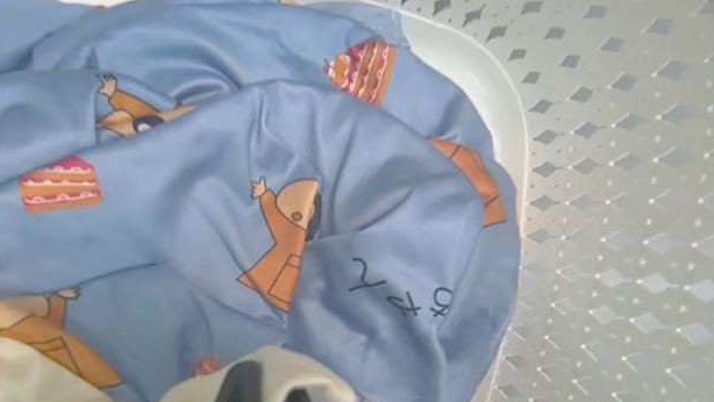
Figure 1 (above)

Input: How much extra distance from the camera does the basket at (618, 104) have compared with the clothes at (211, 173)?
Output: 3 centimetres
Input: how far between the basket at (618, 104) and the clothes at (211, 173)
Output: 12 centimetres
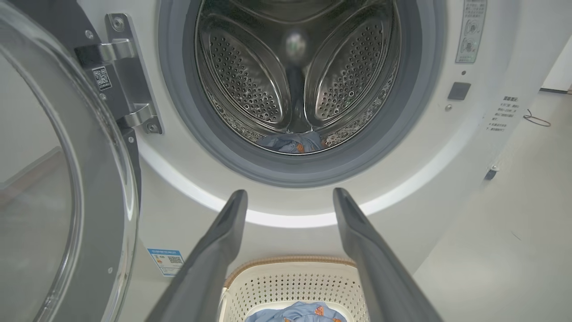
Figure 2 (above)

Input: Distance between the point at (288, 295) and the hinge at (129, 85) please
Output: 46 centimetres
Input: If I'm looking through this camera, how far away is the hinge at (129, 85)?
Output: 24 centimetres
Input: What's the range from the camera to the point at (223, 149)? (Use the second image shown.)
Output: 31 centimetres
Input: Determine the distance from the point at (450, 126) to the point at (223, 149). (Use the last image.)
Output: 31 centimetres
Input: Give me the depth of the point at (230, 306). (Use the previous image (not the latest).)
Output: 16 centimetres
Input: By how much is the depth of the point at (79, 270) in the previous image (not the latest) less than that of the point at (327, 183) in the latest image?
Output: 21 centimetres
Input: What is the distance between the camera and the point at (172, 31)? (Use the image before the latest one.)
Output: 16 centimetres
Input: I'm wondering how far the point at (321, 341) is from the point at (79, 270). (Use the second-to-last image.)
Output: 7 centimetres
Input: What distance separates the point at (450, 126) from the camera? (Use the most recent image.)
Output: 29 centimetres
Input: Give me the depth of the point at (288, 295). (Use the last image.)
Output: 46 centimetres
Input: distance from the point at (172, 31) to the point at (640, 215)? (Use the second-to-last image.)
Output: 15 centimetres
